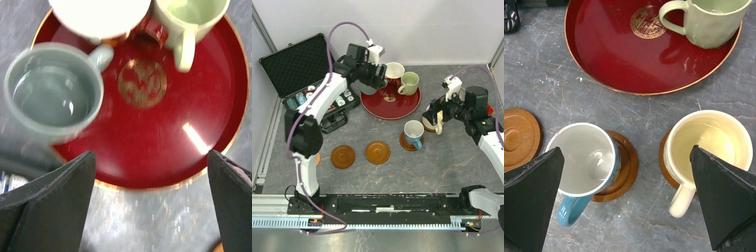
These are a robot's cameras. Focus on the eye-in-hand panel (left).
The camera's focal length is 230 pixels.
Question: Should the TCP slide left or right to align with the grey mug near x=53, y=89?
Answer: For the grey mug near x=53, y=89, it's left.

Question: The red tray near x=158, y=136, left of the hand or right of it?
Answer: That's right.

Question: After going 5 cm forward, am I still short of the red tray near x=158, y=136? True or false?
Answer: true

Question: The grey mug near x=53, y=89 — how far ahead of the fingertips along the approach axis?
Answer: About 13.2 cm along the axis.

